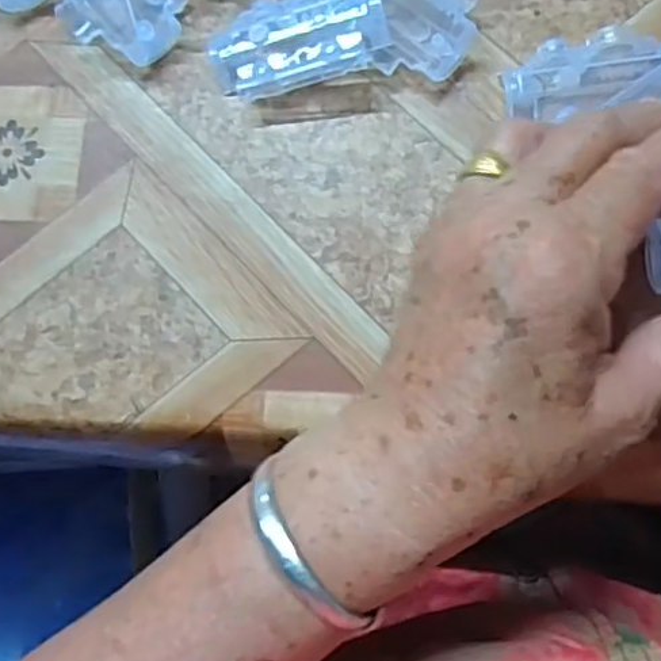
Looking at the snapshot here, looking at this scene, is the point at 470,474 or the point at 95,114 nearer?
the point at 470,474

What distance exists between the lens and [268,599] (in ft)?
0.748

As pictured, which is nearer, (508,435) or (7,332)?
(508,435)

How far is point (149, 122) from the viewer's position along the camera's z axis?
12.24 inches

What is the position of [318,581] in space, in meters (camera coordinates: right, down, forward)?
(-0.003, 0.072, 0.226)

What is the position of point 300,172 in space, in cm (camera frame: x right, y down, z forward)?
(-1.2, -6.1, 30.1)

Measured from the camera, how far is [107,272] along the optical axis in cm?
30.4

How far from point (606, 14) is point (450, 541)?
0.208m

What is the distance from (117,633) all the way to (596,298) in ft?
0.569

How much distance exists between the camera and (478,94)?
0.297 metres

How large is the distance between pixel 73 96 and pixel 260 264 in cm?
10.6

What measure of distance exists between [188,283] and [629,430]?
16.5 centimetres

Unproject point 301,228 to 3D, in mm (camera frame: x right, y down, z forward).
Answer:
(-11, -39, 297)

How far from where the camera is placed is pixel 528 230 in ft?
0.694

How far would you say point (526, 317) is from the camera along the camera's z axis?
0.209 metres

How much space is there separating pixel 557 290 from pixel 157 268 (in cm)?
15.9

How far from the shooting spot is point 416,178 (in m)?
0.294

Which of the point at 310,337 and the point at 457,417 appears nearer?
the point at 457,417

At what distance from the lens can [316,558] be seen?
22.5 cm

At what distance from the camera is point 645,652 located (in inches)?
11.47

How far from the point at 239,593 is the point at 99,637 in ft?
0.168
